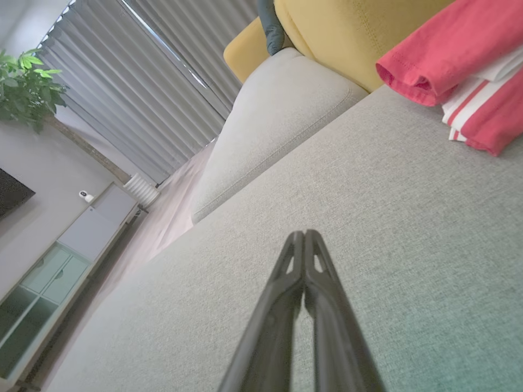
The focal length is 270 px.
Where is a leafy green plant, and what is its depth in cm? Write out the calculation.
Position in the image: (18, 90)
Endpoints: (18, 57), (21, 124)
Apparent size = √((21 - 18)² + (124 - 57)²) = 67 px
True size ≈ 65.4 cm
Depth = focal length · true size / apparent size = 270 · 65.4 / 67 = 263.6 cm
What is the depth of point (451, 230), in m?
0.162
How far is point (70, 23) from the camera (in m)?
2.888
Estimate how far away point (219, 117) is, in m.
3.638
